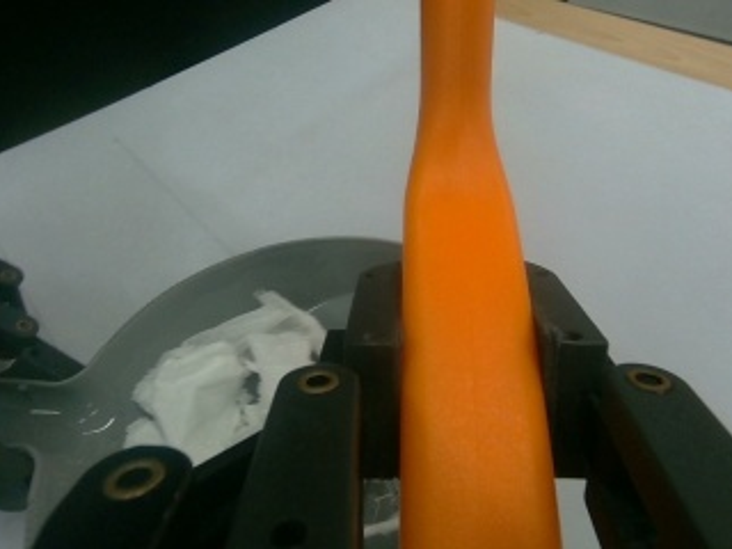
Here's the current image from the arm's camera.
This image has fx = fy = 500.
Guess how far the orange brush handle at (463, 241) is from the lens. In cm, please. 9.4 cm
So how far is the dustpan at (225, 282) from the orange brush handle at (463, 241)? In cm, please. 15.3 cm
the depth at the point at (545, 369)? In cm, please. 7.6 cm
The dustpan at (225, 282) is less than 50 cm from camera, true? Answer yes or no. Yes
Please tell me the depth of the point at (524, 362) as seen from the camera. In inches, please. 3.1 in
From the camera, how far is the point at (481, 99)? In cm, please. 11.6 cm
